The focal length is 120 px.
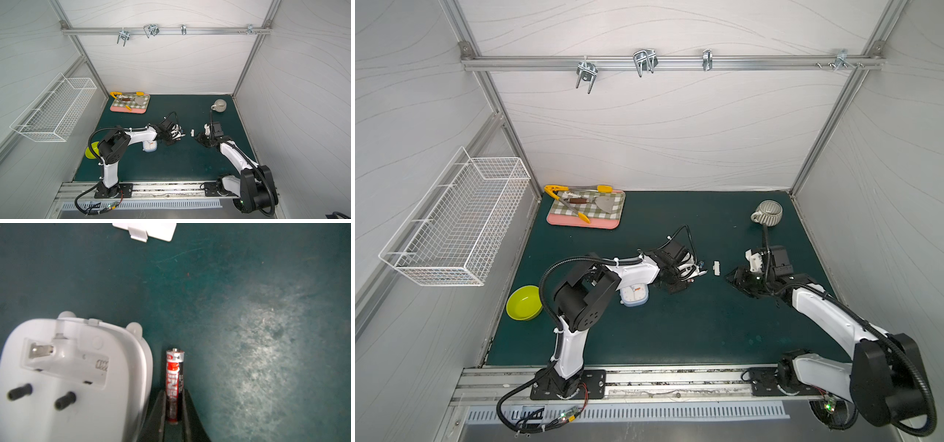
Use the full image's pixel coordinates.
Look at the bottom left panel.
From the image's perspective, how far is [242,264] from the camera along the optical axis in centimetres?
9.3

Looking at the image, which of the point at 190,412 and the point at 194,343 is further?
the point at 194,343

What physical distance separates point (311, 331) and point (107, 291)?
15.9 cm

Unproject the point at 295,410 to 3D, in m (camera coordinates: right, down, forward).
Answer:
(0.084, 0.053, 0.084)

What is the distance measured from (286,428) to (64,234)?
0.24 m

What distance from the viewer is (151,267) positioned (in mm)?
103

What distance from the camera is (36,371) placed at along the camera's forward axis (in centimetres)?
7.4

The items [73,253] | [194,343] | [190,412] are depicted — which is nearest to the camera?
[190,412]

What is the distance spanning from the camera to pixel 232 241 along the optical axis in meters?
0.10

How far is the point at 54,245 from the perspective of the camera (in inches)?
4.63

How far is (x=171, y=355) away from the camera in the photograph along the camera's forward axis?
0.09m

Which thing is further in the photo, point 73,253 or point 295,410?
point 73,253

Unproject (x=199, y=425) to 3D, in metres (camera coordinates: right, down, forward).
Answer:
(0.014, 0.048, 0.065)

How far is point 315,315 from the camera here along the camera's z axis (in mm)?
86

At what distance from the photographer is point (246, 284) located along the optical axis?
92 mm

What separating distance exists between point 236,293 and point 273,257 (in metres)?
0.04

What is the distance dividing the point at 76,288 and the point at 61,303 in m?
0.02
